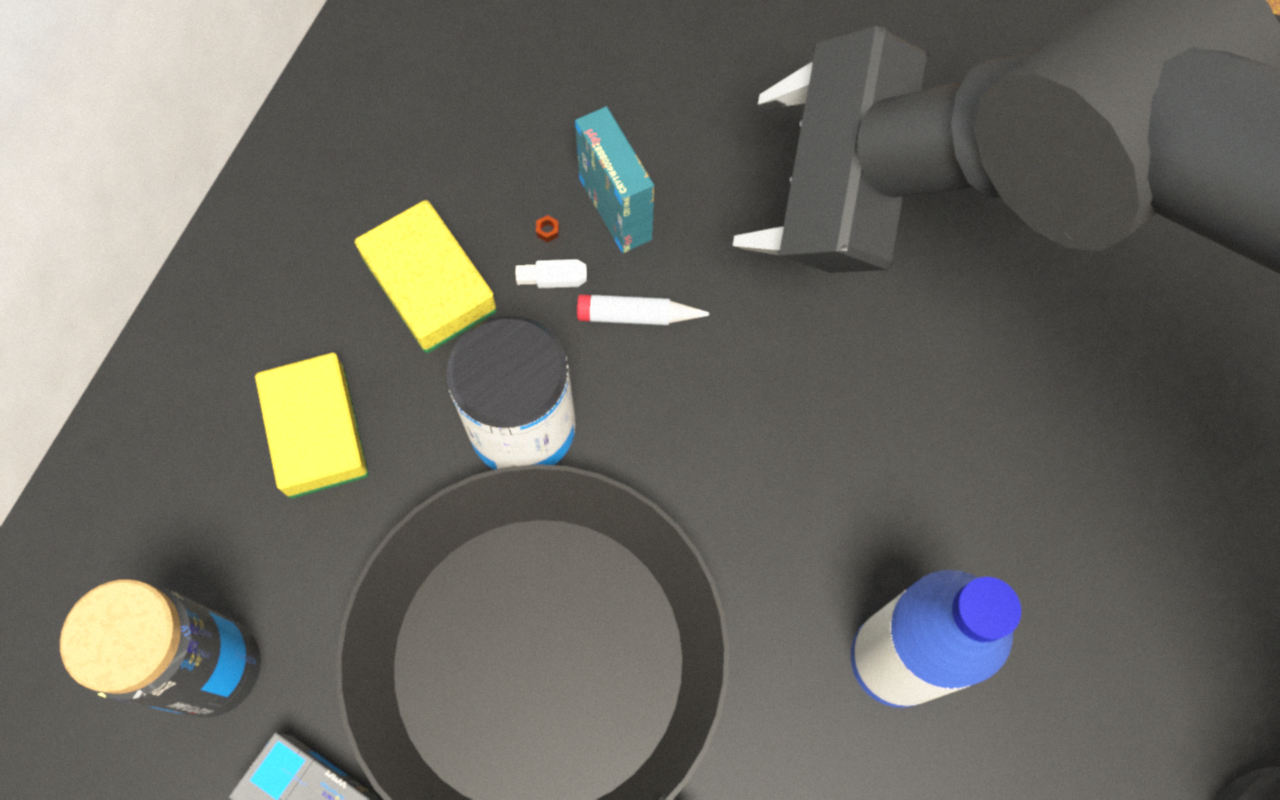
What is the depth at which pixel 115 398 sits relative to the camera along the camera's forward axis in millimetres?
772

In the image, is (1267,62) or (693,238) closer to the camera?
(1267,62)

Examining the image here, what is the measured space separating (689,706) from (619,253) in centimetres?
33.2

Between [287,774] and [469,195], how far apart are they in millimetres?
427

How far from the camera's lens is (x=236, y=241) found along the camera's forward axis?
0.817 m

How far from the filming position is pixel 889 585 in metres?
0.732

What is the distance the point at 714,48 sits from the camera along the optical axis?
34.76 inches

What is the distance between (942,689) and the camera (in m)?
0.600

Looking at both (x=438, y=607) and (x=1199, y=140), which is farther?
(x=438, y=607)

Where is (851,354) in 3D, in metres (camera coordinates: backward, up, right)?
(-0.791, 0.033, 0.153)

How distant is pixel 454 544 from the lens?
73.0 cm

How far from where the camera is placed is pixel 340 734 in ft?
2.280

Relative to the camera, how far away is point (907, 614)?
584mm

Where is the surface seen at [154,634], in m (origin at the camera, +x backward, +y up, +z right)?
(-0.570, -0.122, -0.253)

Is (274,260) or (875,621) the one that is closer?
(875,621)

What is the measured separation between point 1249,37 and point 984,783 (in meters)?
0.458

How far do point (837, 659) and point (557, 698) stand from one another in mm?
184

